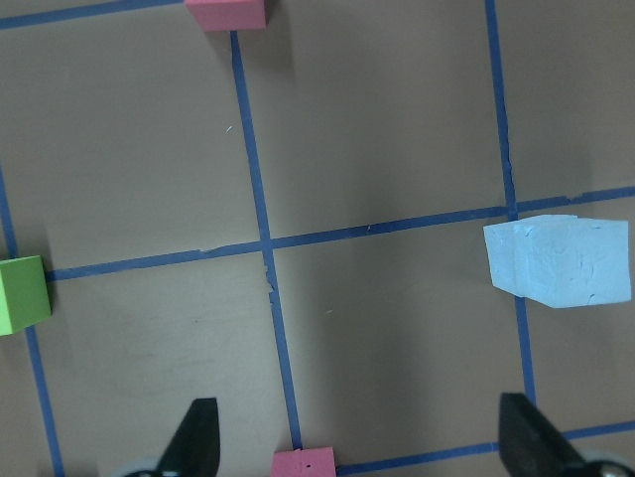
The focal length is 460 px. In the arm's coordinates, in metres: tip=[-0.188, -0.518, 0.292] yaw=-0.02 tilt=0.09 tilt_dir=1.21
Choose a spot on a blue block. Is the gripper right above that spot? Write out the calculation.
Blue block: at (557, 260)
Going straight down, the gripper lands at: (326, 291)
Error right in the picture ~ 0.163 m
Error up in the picture ~ 0.034 m
Picture right, in the arm's axes = (cos(yaw), sin(yaw)) = (cos(-0.02), sin(-0.02)) = (1.000, -0.020)
Picture up, in the arm's axes = (-sin(yaw), cos(yaw)) = (0.020, 1.000)
Move = error right * picture right + error up * picture up = 0.163 * (1.000, -0.020) + 0.034 * (0.020, 1.000) = (0.164, 0.031) m
New position = tip + move = (-0.188, -0.518) + (0.164, 0.031) = (-0.024, -0.487) m
Distance to move = sqrt(0.164**2 + 0.031**2) = 0.167 m
Lined up (within 0.02 m)? 0.167 >= 0.02, so no
